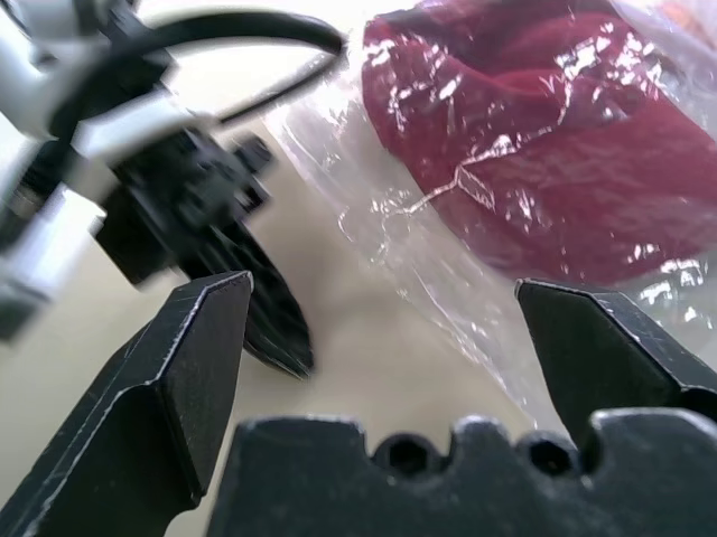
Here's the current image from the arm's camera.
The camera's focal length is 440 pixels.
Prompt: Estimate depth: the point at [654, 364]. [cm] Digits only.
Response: 6.1

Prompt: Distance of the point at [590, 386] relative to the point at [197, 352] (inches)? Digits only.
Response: 2.6

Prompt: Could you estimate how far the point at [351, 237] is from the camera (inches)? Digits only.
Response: 7.8

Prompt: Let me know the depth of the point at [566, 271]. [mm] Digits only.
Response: 156

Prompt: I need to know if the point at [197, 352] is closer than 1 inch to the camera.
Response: no

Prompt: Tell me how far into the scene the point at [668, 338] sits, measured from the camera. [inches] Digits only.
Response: 2.6

